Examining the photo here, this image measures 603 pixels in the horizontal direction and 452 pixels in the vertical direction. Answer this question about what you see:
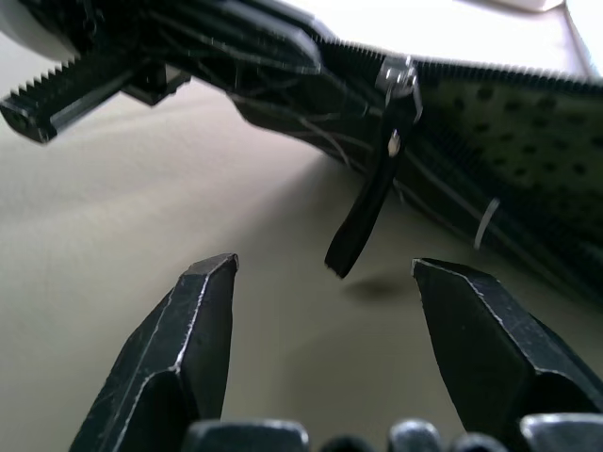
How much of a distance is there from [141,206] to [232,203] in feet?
0.142

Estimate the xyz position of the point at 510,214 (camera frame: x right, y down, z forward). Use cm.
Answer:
(6.0, -0.3, 10.4)

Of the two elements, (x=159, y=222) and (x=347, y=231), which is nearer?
(x=347, y=231)

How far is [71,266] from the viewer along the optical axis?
0.153 meters

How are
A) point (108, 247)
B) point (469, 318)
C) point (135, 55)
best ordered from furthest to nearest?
point (108, 247)
point (135, 55)
point (469, 318)

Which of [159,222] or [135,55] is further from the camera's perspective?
[159,222]

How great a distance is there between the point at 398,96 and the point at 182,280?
64mm

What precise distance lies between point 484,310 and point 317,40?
74 mm

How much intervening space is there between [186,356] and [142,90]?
0.327 ft

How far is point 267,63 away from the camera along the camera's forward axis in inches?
3.90

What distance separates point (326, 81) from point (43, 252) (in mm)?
140

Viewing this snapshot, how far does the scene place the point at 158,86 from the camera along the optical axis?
0.127 metres

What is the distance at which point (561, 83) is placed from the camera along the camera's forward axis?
0.262ft

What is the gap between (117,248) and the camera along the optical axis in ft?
0.527

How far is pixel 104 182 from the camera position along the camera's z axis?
0.621 feet

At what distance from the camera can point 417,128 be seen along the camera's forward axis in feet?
0.323

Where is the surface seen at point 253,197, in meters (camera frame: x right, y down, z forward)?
(-0.021, -0.014, 0.183)

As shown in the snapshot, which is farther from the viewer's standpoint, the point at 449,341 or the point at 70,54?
the point at 70,54

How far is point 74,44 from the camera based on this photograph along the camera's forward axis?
11.4 cm

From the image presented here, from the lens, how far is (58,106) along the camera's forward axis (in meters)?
0.098

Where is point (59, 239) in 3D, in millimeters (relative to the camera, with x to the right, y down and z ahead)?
(-104, 6, 163)

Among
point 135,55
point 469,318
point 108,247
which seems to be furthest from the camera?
point 108,247

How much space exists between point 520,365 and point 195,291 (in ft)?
0.191
